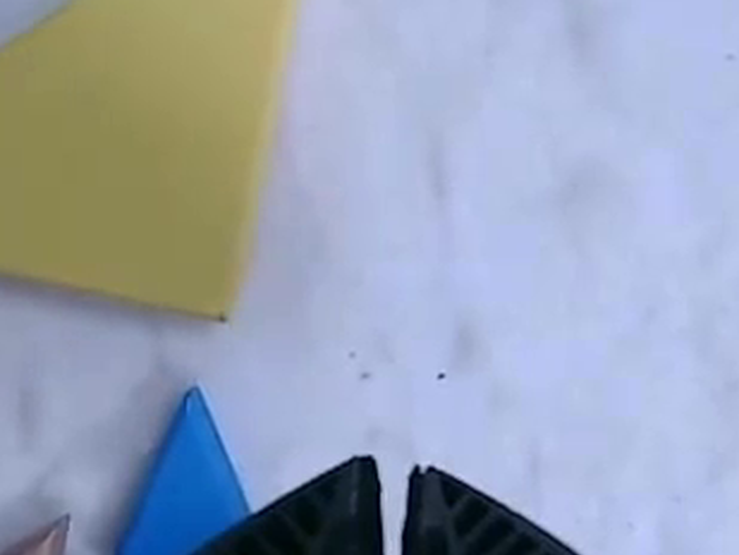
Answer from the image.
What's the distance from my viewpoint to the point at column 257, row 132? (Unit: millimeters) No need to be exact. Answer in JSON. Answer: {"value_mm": 158}
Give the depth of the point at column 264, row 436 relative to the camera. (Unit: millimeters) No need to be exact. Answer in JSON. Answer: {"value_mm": 169}
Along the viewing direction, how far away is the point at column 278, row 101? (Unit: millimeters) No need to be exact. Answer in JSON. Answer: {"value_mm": 162}
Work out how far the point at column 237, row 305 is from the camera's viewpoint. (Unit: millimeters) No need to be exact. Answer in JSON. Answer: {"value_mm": 167}
